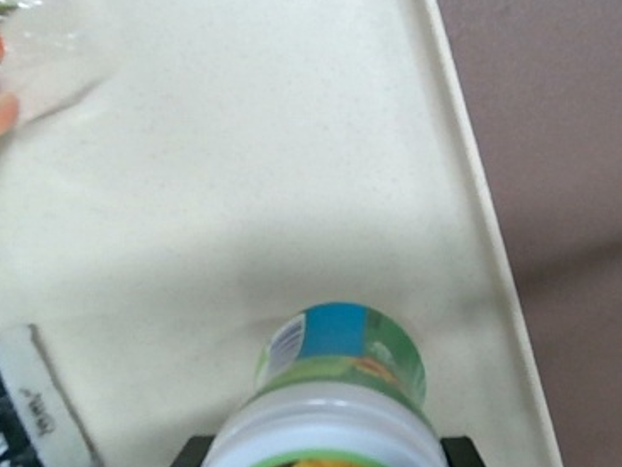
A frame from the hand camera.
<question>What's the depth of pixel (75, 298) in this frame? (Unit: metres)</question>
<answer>0.221 m</answer>
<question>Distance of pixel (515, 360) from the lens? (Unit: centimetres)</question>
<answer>20.7 cm</answer>
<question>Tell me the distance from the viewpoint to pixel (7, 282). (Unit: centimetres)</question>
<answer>22.3 cm</answer>
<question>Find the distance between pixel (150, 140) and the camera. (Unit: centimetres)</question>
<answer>21.0 cm</answer>
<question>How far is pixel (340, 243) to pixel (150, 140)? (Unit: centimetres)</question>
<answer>6.8 cm</answer>
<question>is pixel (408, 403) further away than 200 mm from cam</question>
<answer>No</answer>
